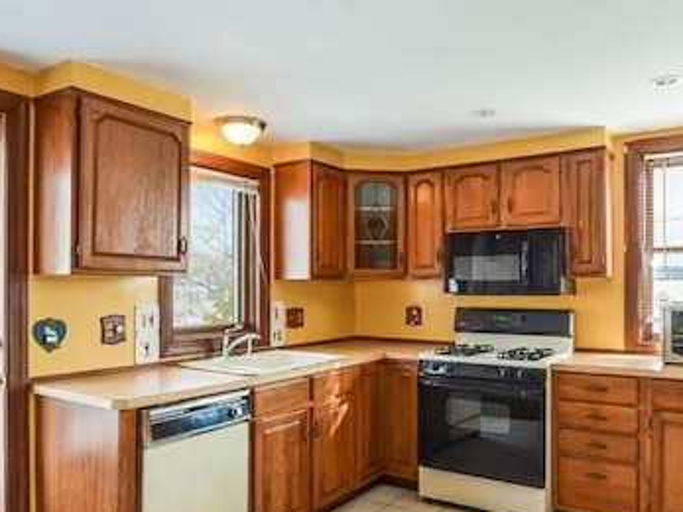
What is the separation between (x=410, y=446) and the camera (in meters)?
3.74

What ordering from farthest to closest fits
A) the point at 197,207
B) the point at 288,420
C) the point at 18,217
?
the point at 197,207 → the point at 288,420 → the point at 18,217

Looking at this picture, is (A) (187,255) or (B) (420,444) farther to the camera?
(B) (420,444)

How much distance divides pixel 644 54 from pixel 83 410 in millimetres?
2687

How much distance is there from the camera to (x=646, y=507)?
9.95 feet

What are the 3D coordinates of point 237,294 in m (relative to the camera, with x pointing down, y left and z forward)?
(0.25, 0.66, 3.83)

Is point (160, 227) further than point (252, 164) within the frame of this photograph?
No

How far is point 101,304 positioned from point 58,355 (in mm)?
318

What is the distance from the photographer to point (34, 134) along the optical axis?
2.67 meters

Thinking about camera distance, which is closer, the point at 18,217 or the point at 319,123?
the point at 18,217

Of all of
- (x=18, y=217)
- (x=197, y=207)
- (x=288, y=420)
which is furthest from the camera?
(x=197, y=207)

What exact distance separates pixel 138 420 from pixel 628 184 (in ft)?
10.2

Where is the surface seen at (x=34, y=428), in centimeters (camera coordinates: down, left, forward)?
(75, 133, 256)

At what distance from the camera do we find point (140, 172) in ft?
9.09

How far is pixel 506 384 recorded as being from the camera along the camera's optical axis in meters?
3.30

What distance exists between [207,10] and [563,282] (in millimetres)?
2566

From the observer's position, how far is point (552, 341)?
375 centimetres

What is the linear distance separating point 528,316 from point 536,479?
107cm

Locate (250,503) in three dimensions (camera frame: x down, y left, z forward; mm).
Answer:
(1177, 430, 2792)

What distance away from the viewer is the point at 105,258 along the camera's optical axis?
2.58 m

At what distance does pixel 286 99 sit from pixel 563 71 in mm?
1312

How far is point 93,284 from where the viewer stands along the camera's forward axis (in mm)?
2841

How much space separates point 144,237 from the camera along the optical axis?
9.08 feet
